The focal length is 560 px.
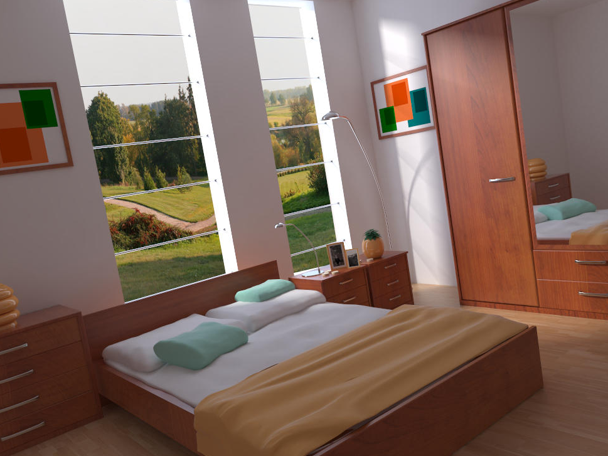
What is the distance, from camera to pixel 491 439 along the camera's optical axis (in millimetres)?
2246

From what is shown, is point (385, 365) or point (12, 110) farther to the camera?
point (12, 110)

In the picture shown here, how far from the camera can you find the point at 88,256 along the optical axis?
3488mm

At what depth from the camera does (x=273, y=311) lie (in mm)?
3381

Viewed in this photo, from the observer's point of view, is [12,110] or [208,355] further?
[12,110]

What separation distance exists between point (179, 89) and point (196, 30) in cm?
217

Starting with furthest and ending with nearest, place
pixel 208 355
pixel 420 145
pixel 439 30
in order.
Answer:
pixel 420 145 > pixel 439 30 > pixel 208 355

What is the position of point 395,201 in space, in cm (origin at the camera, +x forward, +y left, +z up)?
(506, -83, 24)

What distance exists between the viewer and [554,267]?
140 inches

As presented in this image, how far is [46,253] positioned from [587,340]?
3.16m

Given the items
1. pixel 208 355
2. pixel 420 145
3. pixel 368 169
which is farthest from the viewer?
pixel 368 169

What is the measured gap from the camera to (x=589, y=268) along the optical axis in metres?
3.38

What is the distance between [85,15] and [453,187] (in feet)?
13.3

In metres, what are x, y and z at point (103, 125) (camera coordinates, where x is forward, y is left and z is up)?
(5.65, 2.05, 1.04)

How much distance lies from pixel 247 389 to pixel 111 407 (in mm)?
1357

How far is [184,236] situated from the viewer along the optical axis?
6.13 meters

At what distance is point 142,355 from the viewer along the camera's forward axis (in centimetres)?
287

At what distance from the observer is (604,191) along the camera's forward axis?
3.22m

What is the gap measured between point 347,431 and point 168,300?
1941 millimetres

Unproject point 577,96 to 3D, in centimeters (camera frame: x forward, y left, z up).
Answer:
(323, -158, 76)

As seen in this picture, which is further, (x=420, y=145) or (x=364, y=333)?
(x=420, y=145)

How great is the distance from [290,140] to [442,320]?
425 cm

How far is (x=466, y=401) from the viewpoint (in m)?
2.24
